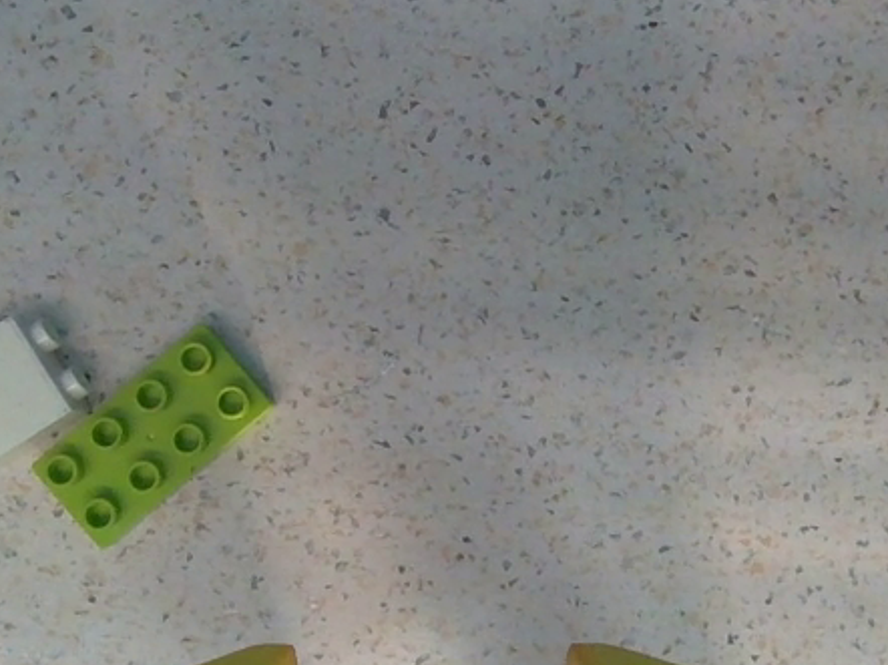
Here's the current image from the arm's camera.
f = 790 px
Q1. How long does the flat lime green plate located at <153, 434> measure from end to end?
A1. 64 mm

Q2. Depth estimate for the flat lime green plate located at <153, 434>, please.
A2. 222 mm

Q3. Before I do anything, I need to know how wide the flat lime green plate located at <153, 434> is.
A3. 32 mm

